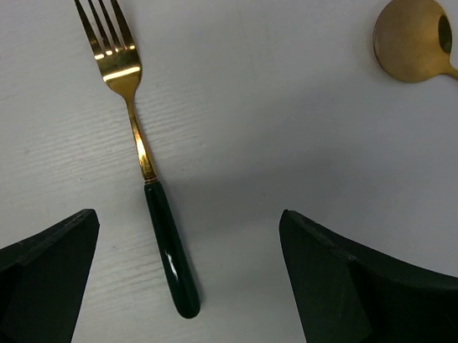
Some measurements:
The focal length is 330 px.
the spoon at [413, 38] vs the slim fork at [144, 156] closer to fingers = The slim fork.
